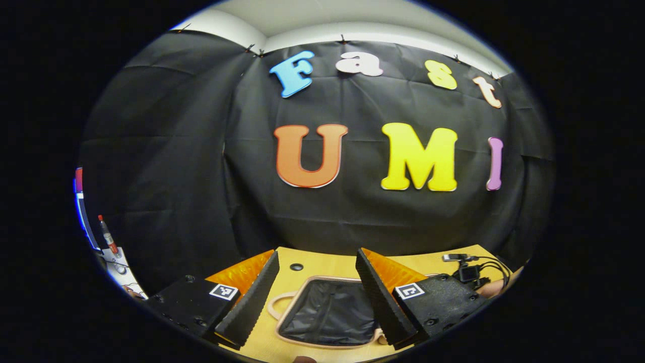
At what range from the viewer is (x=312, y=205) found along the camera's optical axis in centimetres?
60.7

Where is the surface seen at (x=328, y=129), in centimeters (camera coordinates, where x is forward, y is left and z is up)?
(59.3, -2.8, 23.8)

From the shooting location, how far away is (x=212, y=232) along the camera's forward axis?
53.2 centimetres

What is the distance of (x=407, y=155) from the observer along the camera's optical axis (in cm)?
51.5

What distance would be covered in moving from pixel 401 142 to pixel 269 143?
527mm

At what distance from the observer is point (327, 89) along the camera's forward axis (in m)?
0.586

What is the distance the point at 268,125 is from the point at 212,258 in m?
0.723

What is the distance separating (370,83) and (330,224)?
684 millimetres

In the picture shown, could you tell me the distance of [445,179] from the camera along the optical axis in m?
0.480

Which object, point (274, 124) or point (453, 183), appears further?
point (274, 124)

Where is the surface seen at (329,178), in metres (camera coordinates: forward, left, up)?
(0.595, -0.029, 0.020)

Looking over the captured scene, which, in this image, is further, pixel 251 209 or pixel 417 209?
pixel 251 209

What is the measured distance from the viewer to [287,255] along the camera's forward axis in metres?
0.572

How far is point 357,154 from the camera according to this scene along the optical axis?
574 millimetres

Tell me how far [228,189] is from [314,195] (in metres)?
0.388

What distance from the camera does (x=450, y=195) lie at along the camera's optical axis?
1.581 feet

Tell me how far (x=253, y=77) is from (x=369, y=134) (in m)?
0.685

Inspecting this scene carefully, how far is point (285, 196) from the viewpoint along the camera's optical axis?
621 mm

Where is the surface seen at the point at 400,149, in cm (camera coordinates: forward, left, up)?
(52.2, -28.7, 13.8)

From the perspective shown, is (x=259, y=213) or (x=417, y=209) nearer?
(x=417, y=209)

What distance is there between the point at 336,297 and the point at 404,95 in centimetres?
82.6
